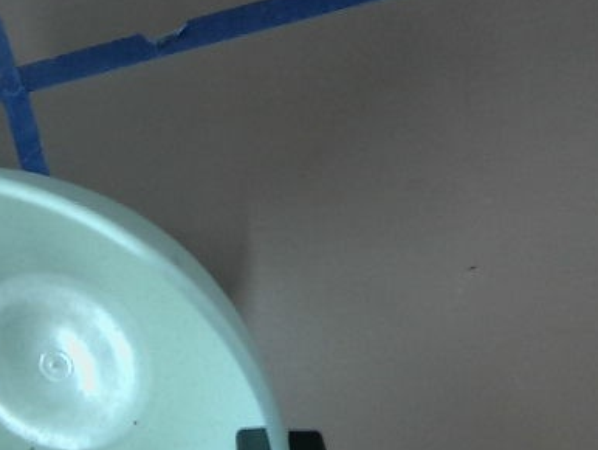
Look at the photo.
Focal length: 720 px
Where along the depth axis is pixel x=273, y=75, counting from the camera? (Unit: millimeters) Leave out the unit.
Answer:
257
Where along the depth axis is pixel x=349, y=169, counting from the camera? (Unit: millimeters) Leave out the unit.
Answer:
268
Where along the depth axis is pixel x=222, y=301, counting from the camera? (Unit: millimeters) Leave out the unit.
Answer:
171
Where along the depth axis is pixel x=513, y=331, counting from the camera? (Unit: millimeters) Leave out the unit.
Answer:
287
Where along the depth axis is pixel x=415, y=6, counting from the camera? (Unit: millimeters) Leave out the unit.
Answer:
249
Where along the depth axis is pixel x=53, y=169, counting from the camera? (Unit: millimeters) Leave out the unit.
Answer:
269
